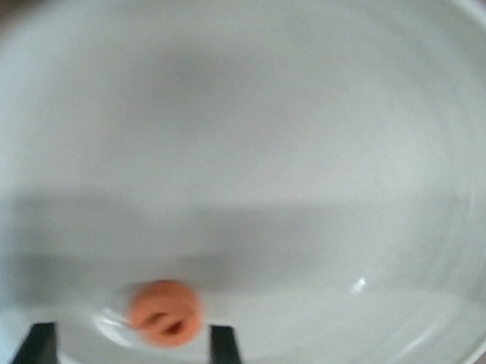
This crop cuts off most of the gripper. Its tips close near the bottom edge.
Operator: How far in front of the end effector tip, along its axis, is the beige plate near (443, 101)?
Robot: About 0.5 centimeters.
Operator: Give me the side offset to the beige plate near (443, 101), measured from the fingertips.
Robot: 9.3 centimeters to the right.
